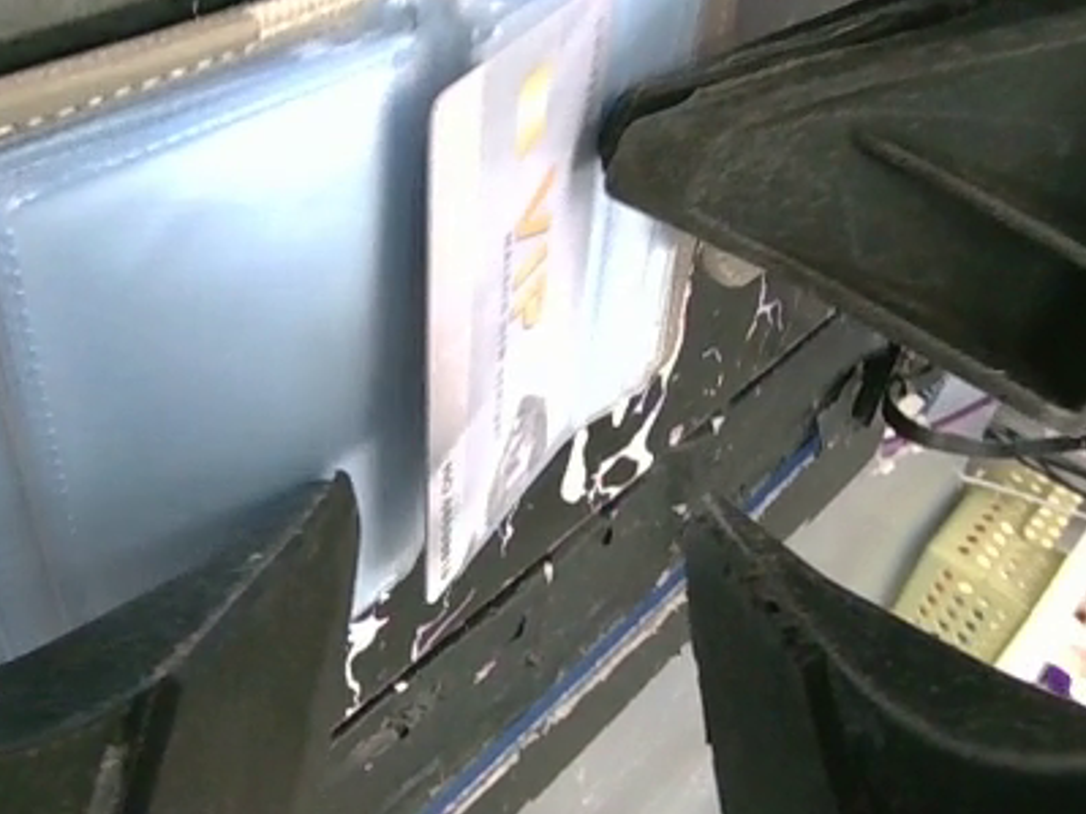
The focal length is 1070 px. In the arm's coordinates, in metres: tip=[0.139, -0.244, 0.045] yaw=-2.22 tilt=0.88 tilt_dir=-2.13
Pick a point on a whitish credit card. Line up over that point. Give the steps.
Whitish credit card: pixel (513, 145)
Where the gripper would land: (418, 439)
Error right in the picture ≈ 0.025 m
Error up in the picture ≈ 0.038 m
Picture right, in the arm's axes = (cos(yaw), sin(yaw)) = (cos(-2.22), sin(-2.22)) = (-0.605, -0.797)
Picture up, in the arm's axes = (-sin(yaw), cos(yaw)) = (0.797, -0.605)
Move = error right × picture right + error up × picture up = 0.025 × (-0.605, -0.797) + 0.038 × (0.797, -0.605) = (0.015, -0.043) m
Target = tip + move = (0.139, -0.244) + (0.015, -0.043) = (0.154, -0.287) m
Length of the move = √(0.015² + (-0.043)²) = 0.046 m
Already lined up (within 0.02 m)? 0.046 ≥ 0.02, so no
